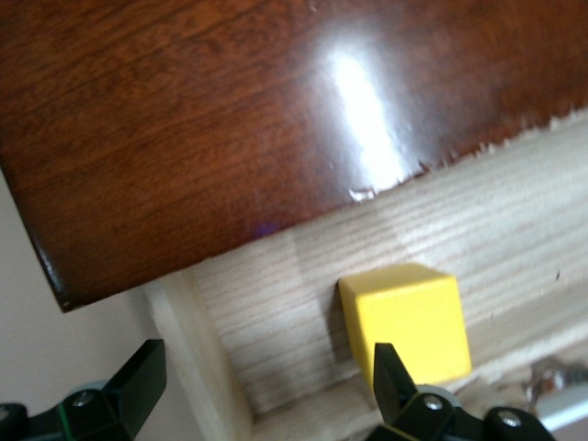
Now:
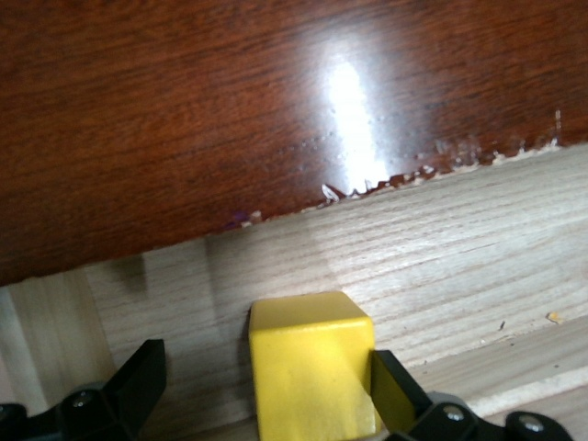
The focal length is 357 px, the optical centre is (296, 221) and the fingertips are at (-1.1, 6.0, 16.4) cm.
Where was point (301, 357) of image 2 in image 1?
[400, 313]
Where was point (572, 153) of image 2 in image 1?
out of view
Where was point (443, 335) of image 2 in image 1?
[505, 290]
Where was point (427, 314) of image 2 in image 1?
[489, 272]
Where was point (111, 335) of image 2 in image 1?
[218, 320]
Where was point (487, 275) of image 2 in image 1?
[538, 232]
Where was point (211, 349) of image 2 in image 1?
[304, 323]
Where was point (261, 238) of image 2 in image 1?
[336, 222]
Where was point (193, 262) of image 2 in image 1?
[280, 249]
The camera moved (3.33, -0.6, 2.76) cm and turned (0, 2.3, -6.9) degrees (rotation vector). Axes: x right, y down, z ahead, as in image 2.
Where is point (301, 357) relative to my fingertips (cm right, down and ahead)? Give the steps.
Same point in image 1: (400, 313)
Lens distortion: small
Corrected for the turn = (400, 313) rotated by (0, -2.3, 6.9) degrees = (373, 323)
Disparity in x = 373 - 301 = 72 px
Pixels from centre = 373 - 296 = 77 px
Depth = (focal length × move right - pixels from centre × move ahead) / disparity = (357 × 3.33 - 77 × 2.76) / 72 = (1188.81 - 212.52) / 72 = 976.29 / 72 = 13.6 cm
Right of the camera = (x - centre x) × depth / focal length = (301 - 296) × 13.6 / 357 = 0.2 cm
Down from the camera = (y - centre y) × depth / focal length = (357 - 221) × 13.6 / 357 = 5.2 cm
Offset = (right, down, depth) - fingertips = (0.2, 5.2, 13.6) - (-1.1, 6.0, 16.4) = (1.3, -0.8, -2.8) cm
Between the fingers? maybe
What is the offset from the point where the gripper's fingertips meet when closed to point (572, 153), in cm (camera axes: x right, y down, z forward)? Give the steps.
Same point in image 1: out of view, so can't triangulate
Depth ≈ 19.7 cm
Right of the camera ≈ 15.5 cm
Down from the camera ≈ -3.8 cm
Offset = (right, down, depth) - fingertips = (15.5, -3.8, 19.7) - (-1.1, 6.0, 16.4) = (16.6, -9.8, 3.3) cm
Between the fingers? no
